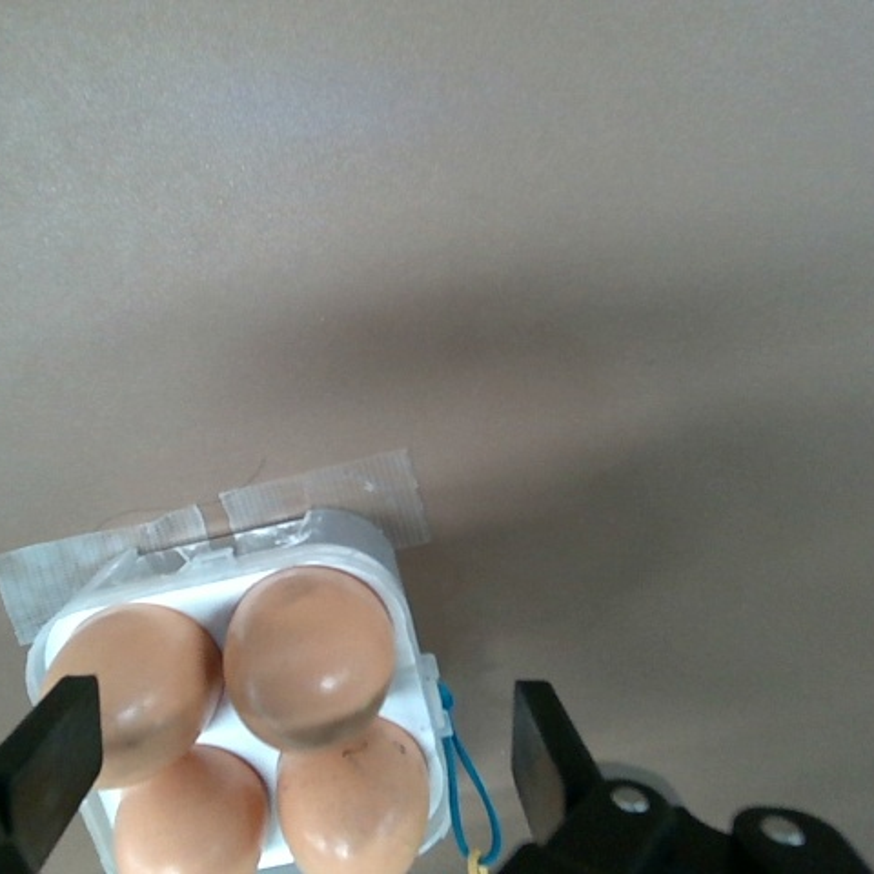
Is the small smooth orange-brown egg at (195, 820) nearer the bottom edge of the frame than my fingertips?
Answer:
Yes.
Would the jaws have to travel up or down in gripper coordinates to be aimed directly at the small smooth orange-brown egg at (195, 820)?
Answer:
Shift down.
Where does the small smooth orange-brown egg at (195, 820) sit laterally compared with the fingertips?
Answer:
Estimate: 3.1 cm left.
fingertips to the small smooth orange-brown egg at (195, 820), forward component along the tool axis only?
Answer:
Still 1.1 cm.
